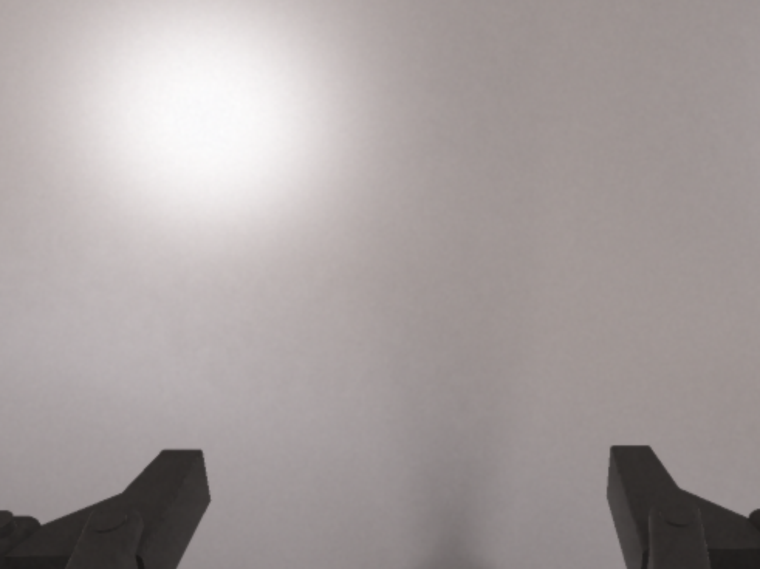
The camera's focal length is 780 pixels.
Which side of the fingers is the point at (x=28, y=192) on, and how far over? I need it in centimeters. 24.8 centimeters left
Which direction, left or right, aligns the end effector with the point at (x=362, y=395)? left
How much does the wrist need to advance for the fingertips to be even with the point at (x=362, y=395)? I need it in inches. ~13.7 inches
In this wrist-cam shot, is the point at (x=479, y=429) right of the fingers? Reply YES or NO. YES
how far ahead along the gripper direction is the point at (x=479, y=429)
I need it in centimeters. ~34.8 centimeters
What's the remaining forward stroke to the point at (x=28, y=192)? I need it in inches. ~13.7 inches
